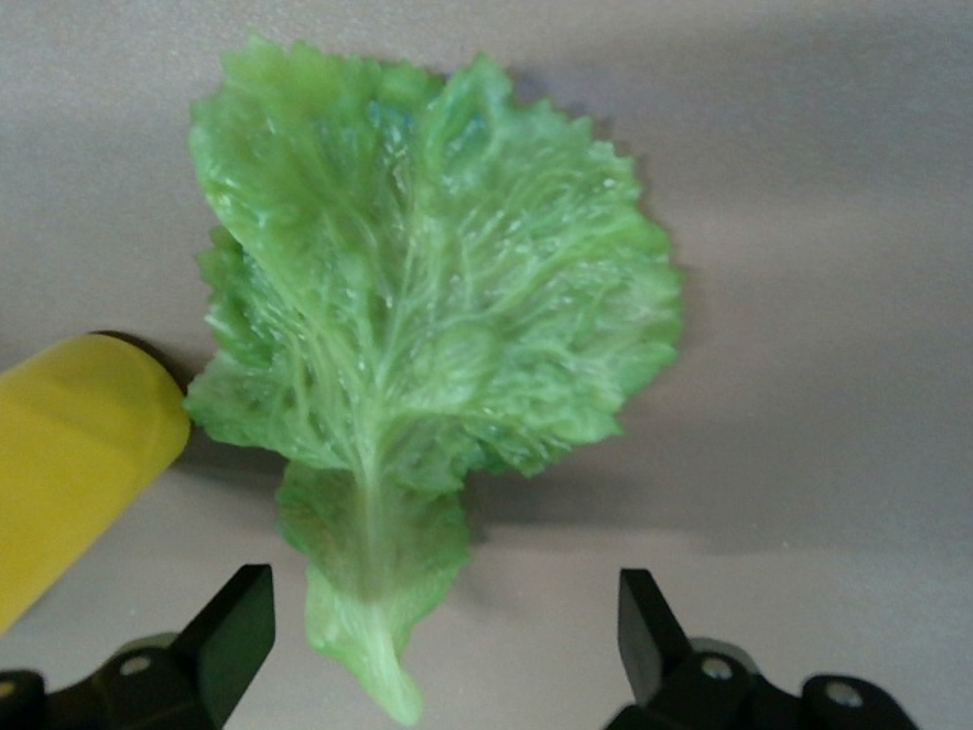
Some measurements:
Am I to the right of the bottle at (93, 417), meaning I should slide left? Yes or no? Yes
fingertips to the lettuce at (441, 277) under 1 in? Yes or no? No
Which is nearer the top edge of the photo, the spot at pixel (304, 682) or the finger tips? The finger tips
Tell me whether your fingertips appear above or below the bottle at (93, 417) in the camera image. Below
